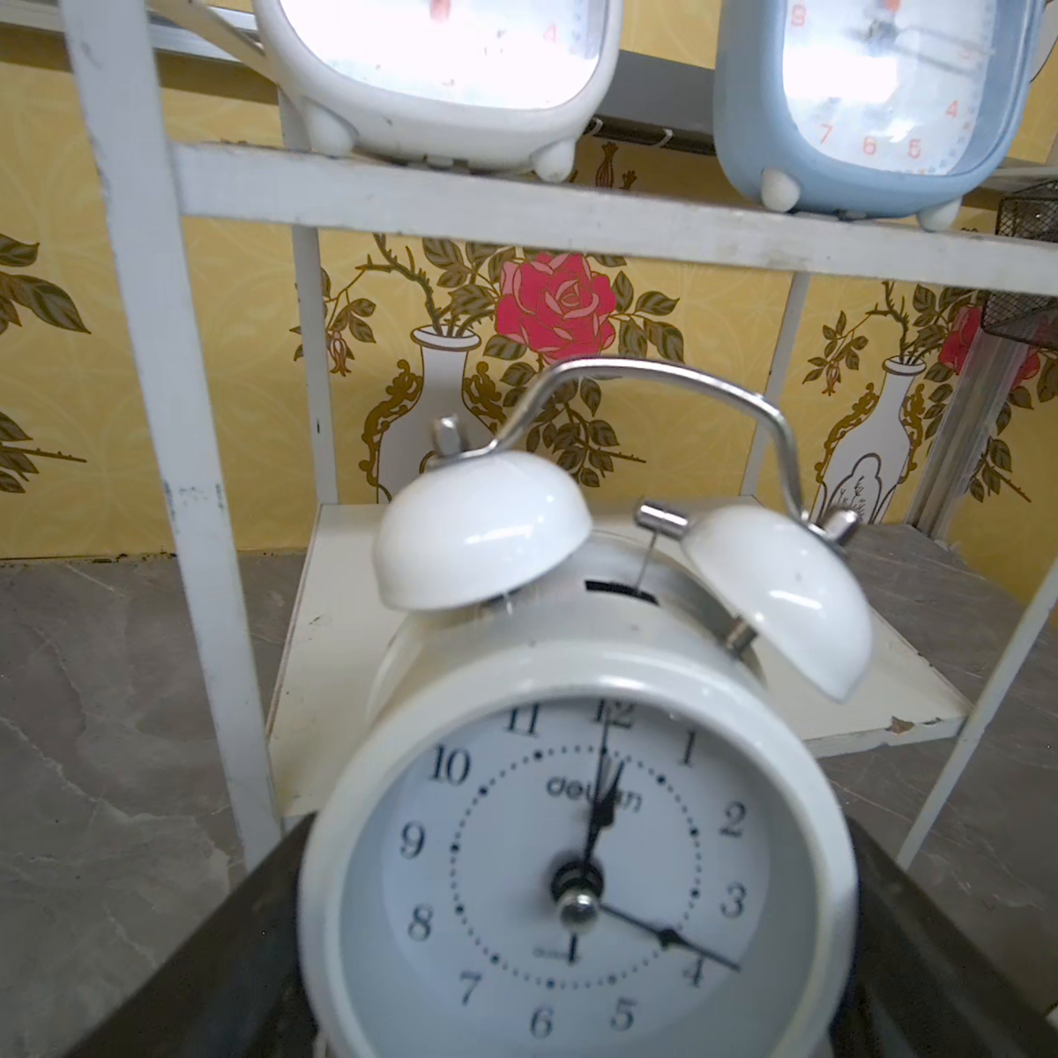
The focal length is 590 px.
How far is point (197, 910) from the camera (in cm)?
31.0
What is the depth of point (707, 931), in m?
0.085
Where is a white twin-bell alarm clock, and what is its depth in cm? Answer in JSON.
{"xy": [581, 861], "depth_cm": 8.1}
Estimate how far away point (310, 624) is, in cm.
26.3
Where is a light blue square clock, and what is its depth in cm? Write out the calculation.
Position in the image: (869, 97)
Edge pixels: (714, 115), (1021, 115)
Size in pixels = 1021 - 714 = 307 px
Actual size ≈ 9.9 cm
Distance from the camera = focal length · actual size / size in pixels = 590 · 9.9 / 307 = 19.0 cm
